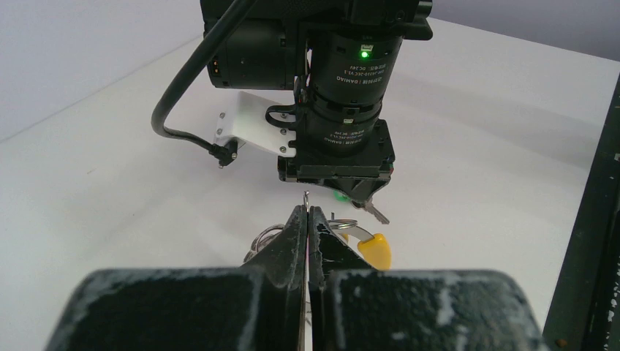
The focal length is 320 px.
Estimate how far the point at (184, 216) lies from the point at (526, 29) in the physical scene. Measure in cm. Digits only.
69.9

Who's closer to the camera, the point at (309, 42) or the point at (85, 208)?
point at (309, 42)

Between the point at (526, 29) and the point at (125, 176), which is nearer the lens?
point at (125, 176)

Give me the direct distance from the point at (320, 129) to the point at (140, 147). Measure in cm. Digits only.
33.2

Give the depth of the point at (184, 216) relative to the camera. Measure in cm. Digits only.
36.8

At what distance from the camera does the point at (320, 129) appear, in cm? Digits only.
23.7

